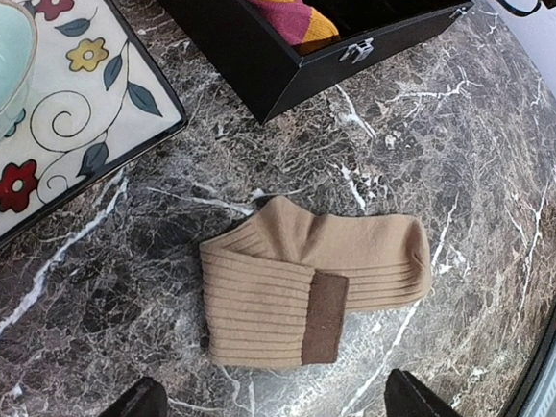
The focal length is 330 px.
Prompt: Where should a robot be, left or right of the pale green bowl seen at column 5, row 92, to pull it away from the side edge of the picture it's nearest?
Response: right

Prompt: For the part of the flower-patterned square plate seen at column 101, row 105 to be kept by the crop, which half of the frame should be trimmed off, right or left?
Response: right

